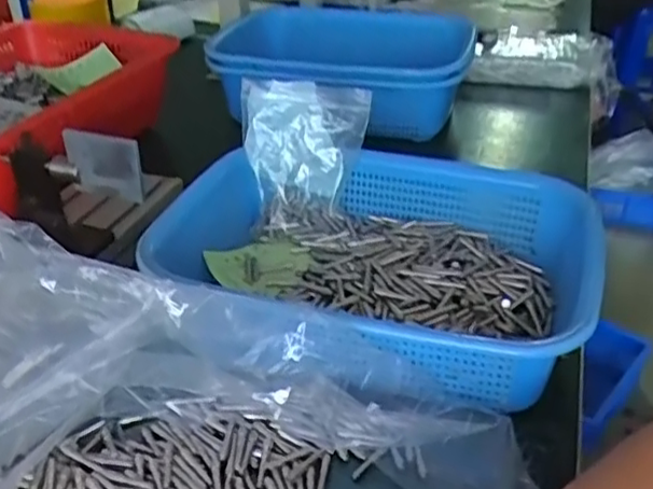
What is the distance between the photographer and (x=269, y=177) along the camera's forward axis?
0.55 m

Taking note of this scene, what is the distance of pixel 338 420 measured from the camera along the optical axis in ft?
1.32

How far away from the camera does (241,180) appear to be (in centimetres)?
55.7

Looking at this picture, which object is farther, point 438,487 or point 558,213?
point 558,213

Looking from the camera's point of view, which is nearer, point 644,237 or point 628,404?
point 628,404

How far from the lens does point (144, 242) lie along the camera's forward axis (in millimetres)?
451

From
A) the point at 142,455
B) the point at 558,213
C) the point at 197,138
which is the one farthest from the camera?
the point at 197,138

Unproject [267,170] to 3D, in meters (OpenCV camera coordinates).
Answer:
(-0.047, -0.060, 0.552)

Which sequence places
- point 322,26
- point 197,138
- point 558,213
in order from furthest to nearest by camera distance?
point 322,26
point 197,138
point 558,213

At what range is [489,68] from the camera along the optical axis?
97.6 cm

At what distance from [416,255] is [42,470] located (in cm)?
28.7

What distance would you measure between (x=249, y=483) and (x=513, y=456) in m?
0.14

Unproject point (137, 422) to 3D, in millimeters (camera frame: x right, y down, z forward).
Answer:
(-113, 107, 410)

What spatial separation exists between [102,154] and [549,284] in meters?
0.35

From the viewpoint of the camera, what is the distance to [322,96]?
547mm

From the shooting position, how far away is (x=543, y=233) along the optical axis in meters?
0.53

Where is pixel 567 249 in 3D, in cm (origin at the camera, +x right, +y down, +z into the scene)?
(18.0, 0.4, 51.2)

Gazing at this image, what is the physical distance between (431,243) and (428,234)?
18mm

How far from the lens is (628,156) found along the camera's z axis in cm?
214.2

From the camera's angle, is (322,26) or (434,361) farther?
(322,26)

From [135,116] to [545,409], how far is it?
504 millimetres

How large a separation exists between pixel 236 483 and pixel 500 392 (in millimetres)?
158

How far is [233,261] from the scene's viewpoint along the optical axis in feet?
1.81
